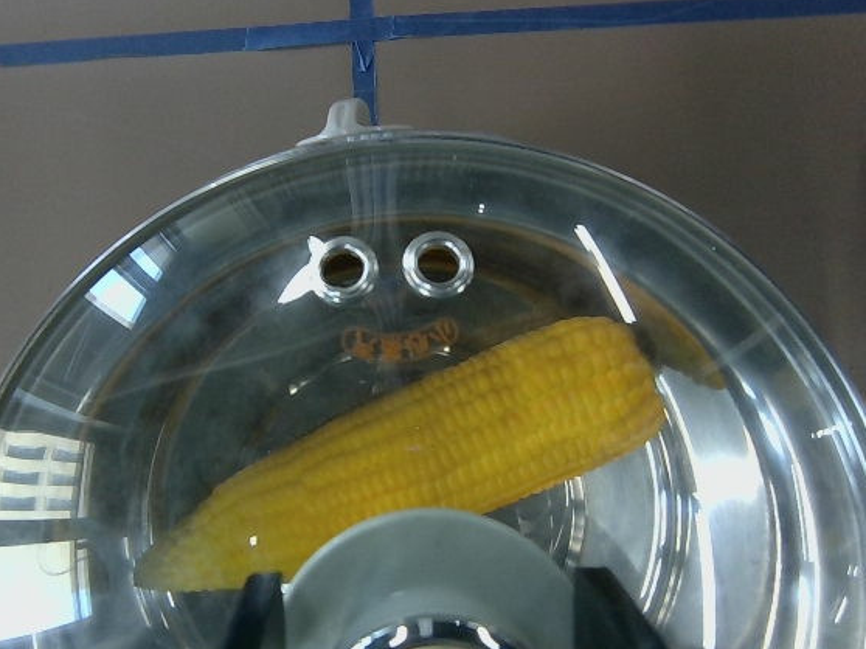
**Gripper aimed at the yellow corn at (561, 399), within 1 in? Reply YES or NO.**
NO

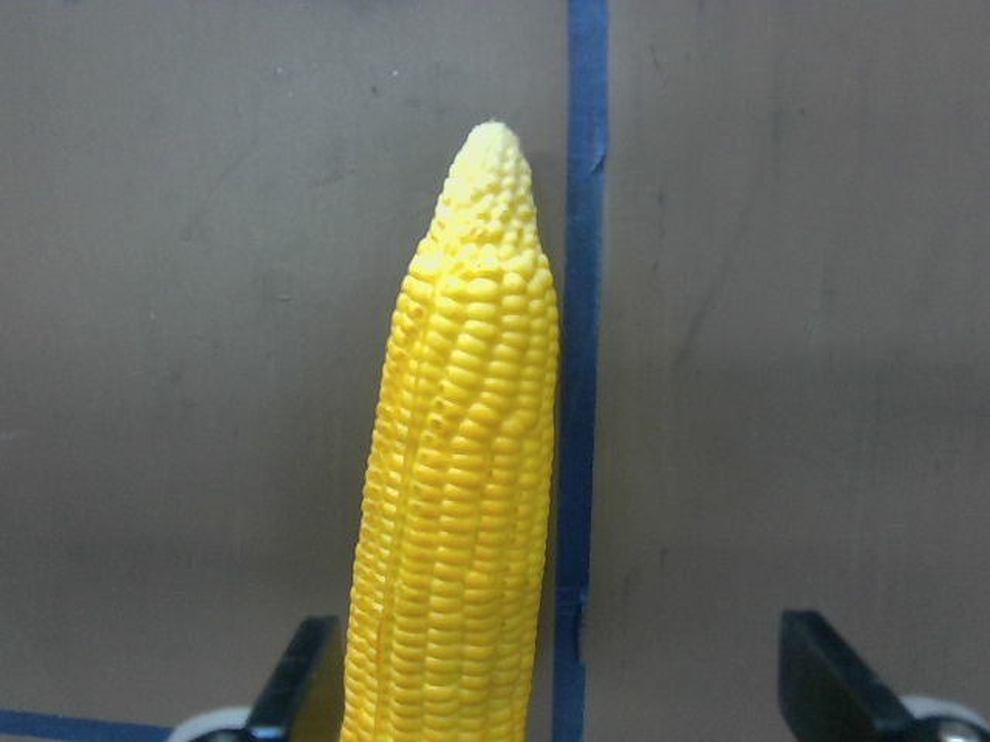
**Gripper aimed at the yellow corn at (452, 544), within 2 in? Reply YES or NO.**
YES

